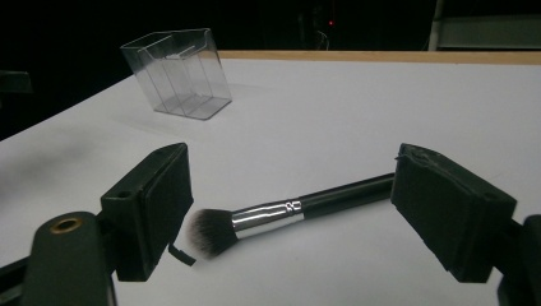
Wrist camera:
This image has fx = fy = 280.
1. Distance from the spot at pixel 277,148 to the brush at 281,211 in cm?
~9.8 cm
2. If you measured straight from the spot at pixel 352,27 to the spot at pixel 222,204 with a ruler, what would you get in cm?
~170.4 cm
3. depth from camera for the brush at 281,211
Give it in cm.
~20.1 cm
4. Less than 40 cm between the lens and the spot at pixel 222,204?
Yes
